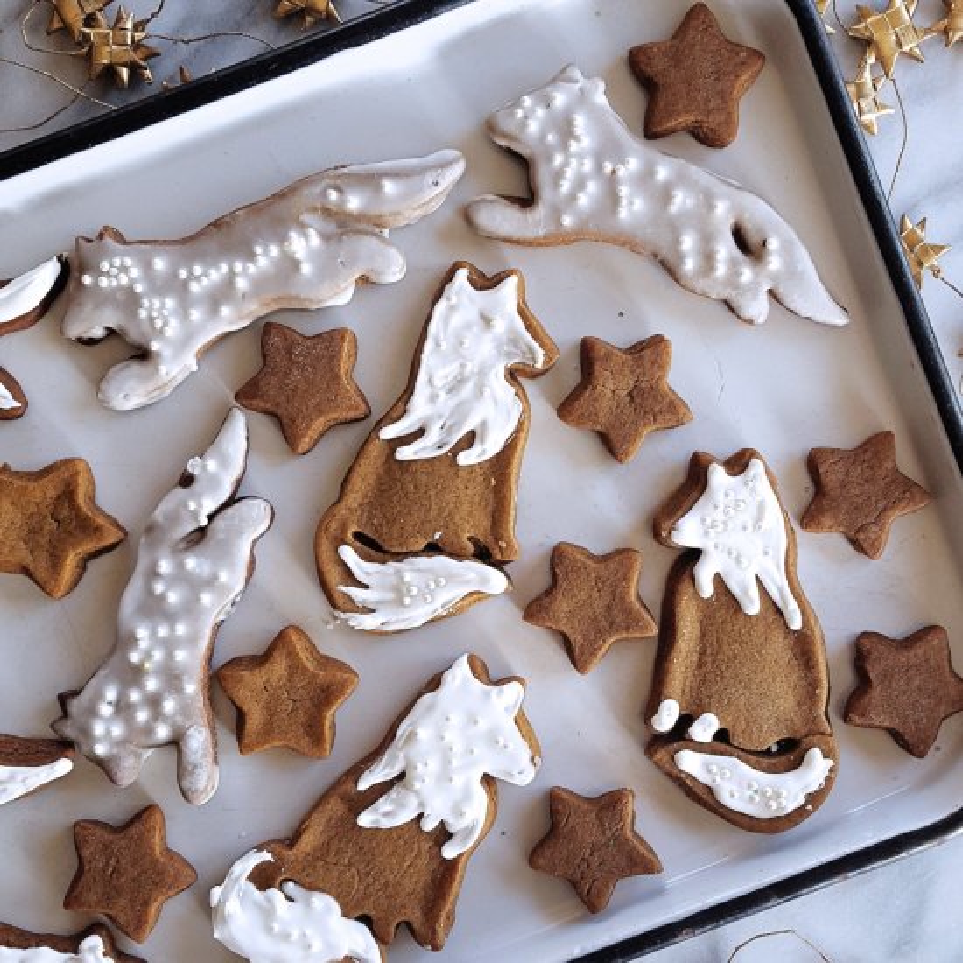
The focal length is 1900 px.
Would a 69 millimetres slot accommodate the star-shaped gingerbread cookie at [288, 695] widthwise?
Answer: yes
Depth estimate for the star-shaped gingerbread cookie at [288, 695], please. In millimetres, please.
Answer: 505 millimetres
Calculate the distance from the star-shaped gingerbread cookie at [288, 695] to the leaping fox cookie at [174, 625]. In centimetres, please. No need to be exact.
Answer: 4 centimetres
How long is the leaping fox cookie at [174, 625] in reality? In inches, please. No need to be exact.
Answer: 4 inches
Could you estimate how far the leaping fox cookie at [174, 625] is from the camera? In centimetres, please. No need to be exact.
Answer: 50 centimetres
